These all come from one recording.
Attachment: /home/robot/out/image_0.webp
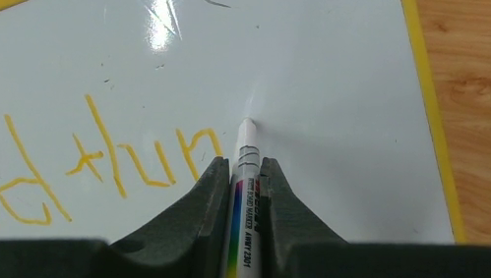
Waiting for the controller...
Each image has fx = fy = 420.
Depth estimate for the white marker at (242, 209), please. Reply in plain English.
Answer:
As far as I can tell, the white marker at (242, 209) is 0.112 metres from the camera.
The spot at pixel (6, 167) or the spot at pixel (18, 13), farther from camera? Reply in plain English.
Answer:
Comparing the spot at pixel (6, 167) with the spot at pixel (18, 13), the object at greater depth is the spot at pixel (6, 167).
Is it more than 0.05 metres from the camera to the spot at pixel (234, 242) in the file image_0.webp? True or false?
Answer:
true
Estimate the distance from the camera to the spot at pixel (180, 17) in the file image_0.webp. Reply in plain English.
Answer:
The spot at pixel (180, 17) in the file image_0.webp has a depth from the camera of 0.187 metres.
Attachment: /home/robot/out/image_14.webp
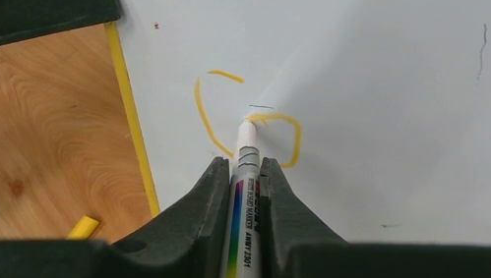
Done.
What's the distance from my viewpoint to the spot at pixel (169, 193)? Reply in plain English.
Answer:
The distance between the camera and the spot at pixel (169, 193) comes out to 0.240 metres.
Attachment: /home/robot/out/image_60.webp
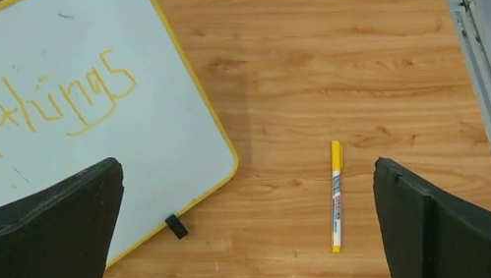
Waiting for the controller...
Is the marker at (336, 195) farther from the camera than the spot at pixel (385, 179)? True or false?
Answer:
true
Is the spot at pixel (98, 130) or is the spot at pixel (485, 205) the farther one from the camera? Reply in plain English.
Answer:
Of the spot at pixel (98, 130) and the spot at pixel (485, 205), the more distant from the viewpoint is the spot at pixel (485, 205).
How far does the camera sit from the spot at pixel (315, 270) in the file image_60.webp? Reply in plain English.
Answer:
From where the picture was taken, the spot at pixel (315, 270) in the file image_60.webp is about 0.486 metres away.
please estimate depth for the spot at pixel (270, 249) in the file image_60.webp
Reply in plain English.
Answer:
The depth at the spot at pixel (270, 249) in the file image_60.webp is 0.499 metres.
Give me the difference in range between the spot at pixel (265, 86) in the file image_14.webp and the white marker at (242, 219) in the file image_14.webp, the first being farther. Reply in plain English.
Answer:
Seen from the camera, the spot at pixel (265, 86) in the file image_14.webp lies further off than the white marker at (242, 219) in the file image_14.webp by about 0.077 metres.
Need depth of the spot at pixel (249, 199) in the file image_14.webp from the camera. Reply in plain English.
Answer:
As far as I can tell, the spot at pixel (249, 199) in the file image_14.webp is 0.118 metres from the camera.
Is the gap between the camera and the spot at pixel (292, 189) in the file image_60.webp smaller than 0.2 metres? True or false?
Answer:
false
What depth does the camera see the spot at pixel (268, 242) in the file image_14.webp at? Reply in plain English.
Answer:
The distance between the lens and the spot at pixel (268, 242) in the file image_14.webp is 0.091 metres.
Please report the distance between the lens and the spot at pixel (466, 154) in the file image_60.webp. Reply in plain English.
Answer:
The depth at the spot at pixel (466, 154) in the file image_60.webp is 0.538 metres.
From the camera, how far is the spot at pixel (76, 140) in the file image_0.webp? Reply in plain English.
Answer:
Measured from the camera, the spot at pixel (76, 140) in the file image_0.webp is 0.214 metres away.
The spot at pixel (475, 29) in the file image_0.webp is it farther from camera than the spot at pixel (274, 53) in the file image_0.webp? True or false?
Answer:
true
